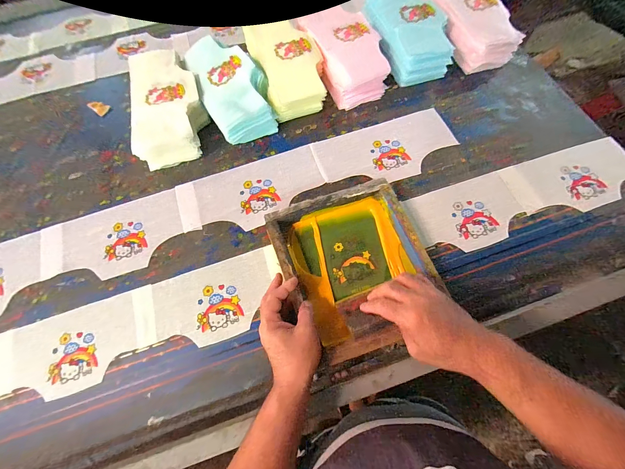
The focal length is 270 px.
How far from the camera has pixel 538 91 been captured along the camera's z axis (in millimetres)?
666

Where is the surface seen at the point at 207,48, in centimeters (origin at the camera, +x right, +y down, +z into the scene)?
(-25.1, -44.4, 65.5)

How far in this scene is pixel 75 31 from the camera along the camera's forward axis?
0.781 metres

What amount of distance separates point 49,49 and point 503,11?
119.2 cm

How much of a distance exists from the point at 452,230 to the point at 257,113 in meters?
0.461

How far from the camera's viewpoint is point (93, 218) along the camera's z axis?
55.9cm

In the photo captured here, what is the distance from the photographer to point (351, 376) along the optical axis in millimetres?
447

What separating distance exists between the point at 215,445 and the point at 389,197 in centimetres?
50.7

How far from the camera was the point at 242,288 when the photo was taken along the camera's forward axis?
1.645 ft

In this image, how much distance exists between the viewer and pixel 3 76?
73.2cm

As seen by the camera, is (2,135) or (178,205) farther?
(2,135)

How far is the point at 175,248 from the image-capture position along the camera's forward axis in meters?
0.538

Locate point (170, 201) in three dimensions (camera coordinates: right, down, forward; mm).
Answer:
(-294, -69, 570)

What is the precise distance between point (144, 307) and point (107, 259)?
130 mm

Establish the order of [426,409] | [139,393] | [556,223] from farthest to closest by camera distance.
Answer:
[556,223] > [139,393] > [426,409]

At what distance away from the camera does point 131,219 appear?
557 mm

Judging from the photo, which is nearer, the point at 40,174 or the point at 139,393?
the point at 139,393

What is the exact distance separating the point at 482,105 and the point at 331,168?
0.396m

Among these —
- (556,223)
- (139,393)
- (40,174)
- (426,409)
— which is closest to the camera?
(426,409)

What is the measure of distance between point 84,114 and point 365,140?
2.223ft

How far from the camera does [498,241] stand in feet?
1.685

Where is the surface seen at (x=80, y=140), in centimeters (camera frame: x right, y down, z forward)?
(-54.2, -22.1, 64.4)

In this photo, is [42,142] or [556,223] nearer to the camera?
[556,223]
